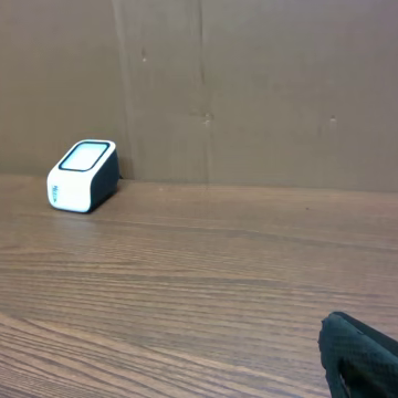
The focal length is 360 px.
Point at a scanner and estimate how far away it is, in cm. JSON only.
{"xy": [83, 175], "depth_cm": 58.0}
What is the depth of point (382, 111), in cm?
50.8
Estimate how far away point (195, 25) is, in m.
0.548
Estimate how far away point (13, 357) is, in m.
0.332
